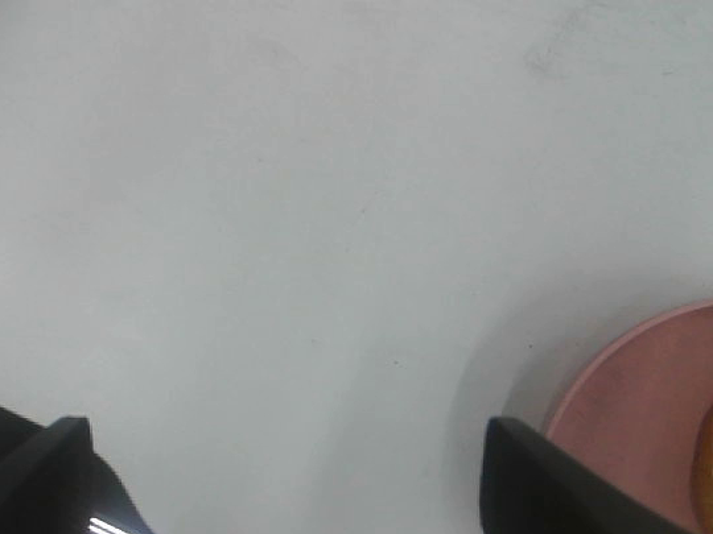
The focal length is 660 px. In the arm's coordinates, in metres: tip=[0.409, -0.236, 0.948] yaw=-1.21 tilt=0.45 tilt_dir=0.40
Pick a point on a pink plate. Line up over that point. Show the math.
Pink plate: at (629, 418)
Spot straight below the gripper: (288, 392)
Offset right in the image ≈ 0.159 m
Offset up in the image ≈ -0.011 m
Image right, in the arm's axes = (cos(yaw), sin(yaw)) = (cos(-1.21), sin(-1.21)) = (0.353, -0.936)
Image up, in the arm's axes = (-sin(yaw), cos(yaw)) = (0.936, 0.353)
Move = offset right * image right + offset up * image up = 0.159 * (0.353, -0.936) + (-0.011) * (0.936, 0.353) = (0.046, -0.153) m
Target = tip + move = (0.409, -0.236) + (0.046, -0.153) = (0.455, -0.389) m
Length of the move = sqrt(0.046^2 + (-0.153)^2) = 0.160 m
Lined up to begin with (within 0.02 m)? 0.160 >= 0.02, so no
